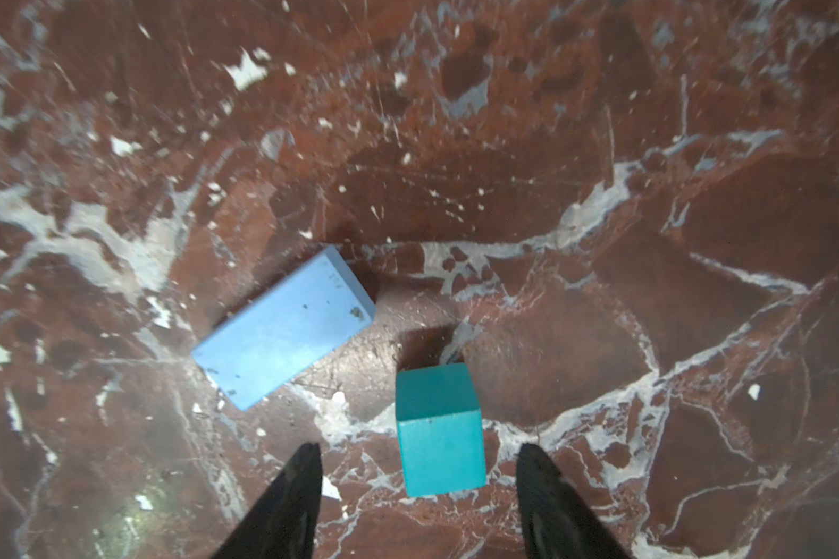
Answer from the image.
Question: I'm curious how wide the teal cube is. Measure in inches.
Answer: 1.2 inches

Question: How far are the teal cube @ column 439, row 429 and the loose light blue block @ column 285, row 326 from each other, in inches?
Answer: 2.5 inches

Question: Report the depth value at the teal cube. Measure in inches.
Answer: 4.9 inches

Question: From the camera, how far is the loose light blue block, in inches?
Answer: 5.1 inches

